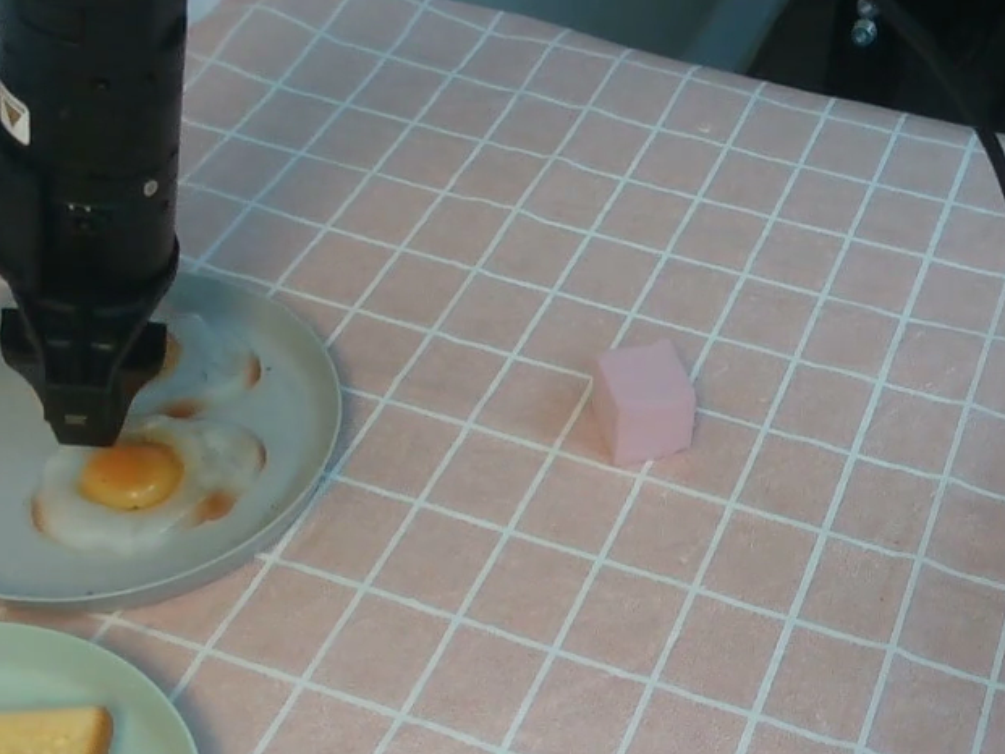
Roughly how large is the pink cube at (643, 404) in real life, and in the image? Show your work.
Physical size ≈ 5.2 cm
Edge pixels: (627, 349), (659, 457)
Size in pixels = √((659 − 627)² + (457 − 349)²) = 113 px
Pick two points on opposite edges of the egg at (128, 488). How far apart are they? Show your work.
Physical size ≈ 9.7 cm
Edge pixels: (34, 526), (257, 439)
Size in pixels = √((257 − 34)² + (526 − 439)²) = 239 px
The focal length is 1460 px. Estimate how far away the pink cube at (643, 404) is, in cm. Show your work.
Distance from the camera = focal length × physical size ÷ size in pixels = 1460 × 5.2 ÷ 113 = 67.2 cm
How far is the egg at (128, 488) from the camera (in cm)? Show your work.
Distance from the camera = focal length × physical size ÷ size in pixels = 1460 × 9.7 ÷ 239 = 59.3 cm
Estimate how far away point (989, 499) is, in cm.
64.6
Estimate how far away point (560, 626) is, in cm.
58.3
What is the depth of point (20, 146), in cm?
47.5
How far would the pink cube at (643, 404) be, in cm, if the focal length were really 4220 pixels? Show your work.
Distance from the camera = focal length × physical size ÷ size in pixels = 4220 × 5.2 ÷ 113 = 194.2 cm
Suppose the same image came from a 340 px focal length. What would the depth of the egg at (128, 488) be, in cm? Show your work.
Distance from the camera = focal length × physical size ÷ size in pixels = 340 × 9.7 ÷ 239 = 13.8 cm
